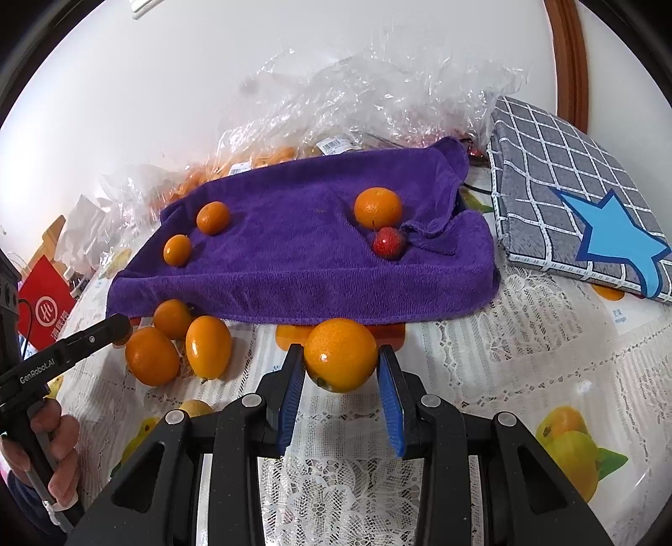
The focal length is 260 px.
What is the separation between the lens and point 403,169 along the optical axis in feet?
0.854

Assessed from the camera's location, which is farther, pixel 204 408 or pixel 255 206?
pixel 255 206

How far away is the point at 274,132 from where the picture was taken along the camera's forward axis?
360 millimetres

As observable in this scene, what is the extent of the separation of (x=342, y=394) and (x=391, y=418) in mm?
52

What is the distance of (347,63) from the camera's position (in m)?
0.310

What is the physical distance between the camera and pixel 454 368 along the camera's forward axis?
12.5 centimetres

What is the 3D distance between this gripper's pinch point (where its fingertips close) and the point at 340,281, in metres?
0.040

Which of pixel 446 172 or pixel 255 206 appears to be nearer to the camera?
pixel 446 172

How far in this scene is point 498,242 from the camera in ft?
0.559

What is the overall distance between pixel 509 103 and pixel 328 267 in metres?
0.356

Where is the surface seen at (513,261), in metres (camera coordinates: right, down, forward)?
(0.123, -0.018, 0.154)

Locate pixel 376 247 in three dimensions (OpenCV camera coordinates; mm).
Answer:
(25, -27, 179)

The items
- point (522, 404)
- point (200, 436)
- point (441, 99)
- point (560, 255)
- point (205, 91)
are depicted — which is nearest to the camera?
point (200, 436)

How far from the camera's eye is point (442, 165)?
0.216m

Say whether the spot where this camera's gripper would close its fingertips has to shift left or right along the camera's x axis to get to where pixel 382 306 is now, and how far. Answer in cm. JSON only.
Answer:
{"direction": "right", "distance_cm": 2.2}

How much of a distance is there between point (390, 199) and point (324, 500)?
20.5 cm

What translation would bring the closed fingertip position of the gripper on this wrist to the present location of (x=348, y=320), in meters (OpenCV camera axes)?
(0.002, -0.021, -0.011)

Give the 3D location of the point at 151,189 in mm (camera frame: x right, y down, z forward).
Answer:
(-327, -168, 336)

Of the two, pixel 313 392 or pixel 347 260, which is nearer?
pixel 313 392

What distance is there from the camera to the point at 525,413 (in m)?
0.096

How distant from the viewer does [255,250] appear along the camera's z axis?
227 millimetres

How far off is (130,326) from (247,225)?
0.162 metres

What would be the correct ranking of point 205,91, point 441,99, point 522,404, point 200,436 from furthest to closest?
point 205,91 > point 441,99 > point 522,404 > point 200,436

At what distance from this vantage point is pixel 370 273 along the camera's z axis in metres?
0.134

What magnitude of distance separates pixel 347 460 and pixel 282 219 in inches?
8.81

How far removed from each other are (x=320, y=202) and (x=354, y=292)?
0.155 metres

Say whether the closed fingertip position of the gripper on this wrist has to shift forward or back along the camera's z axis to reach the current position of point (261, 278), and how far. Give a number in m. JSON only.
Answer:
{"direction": "forward", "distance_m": 0.020}
